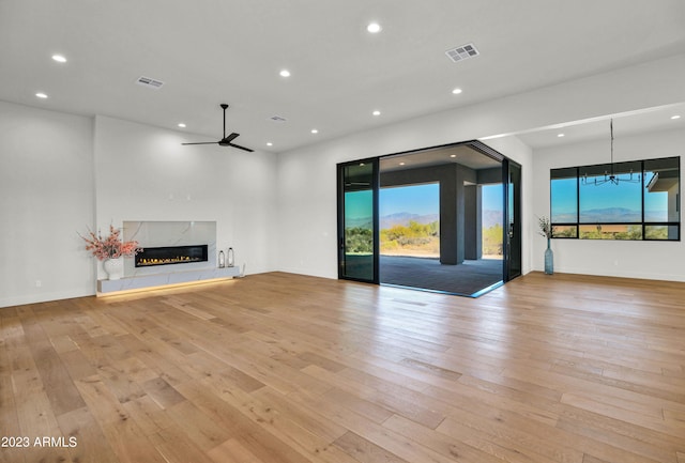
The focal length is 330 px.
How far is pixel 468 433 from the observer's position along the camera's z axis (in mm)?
2049

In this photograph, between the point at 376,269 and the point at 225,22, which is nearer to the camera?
the point at 225,22

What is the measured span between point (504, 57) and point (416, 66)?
3.48 feet

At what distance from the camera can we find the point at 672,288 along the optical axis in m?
6.30

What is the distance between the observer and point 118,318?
15.5ft

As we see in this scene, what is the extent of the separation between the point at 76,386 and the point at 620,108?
6796mm

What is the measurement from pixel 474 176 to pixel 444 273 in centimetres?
479

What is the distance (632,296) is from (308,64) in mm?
6478

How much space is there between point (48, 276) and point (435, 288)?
7170mm

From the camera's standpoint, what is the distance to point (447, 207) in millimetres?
11078

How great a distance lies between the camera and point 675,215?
702 centimetres

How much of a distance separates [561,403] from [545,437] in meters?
0.52

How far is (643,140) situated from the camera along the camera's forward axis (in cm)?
730

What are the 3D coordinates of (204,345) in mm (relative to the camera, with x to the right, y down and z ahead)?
(-1499, 1248, 3588)

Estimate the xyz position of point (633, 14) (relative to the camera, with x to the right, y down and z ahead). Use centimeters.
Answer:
(288, -215, 326)

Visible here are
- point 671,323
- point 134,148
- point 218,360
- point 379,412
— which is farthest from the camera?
point 134,148

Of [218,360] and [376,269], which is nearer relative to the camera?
[218,360]

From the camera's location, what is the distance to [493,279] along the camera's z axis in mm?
7715

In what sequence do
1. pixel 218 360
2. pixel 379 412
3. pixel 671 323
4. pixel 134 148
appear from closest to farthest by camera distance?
pixel 379 412 < pixel 218 360 < pixel 671 323 < pixel 134 148

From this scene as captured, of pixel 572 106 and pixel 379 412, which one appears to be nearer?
pixel 379 412

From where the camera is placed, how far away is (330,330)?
405 centimetres

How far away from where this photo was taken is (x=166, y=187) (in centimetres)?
711

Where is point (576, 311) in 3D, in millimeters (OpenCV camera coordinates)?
(3401, 1167, 4789)
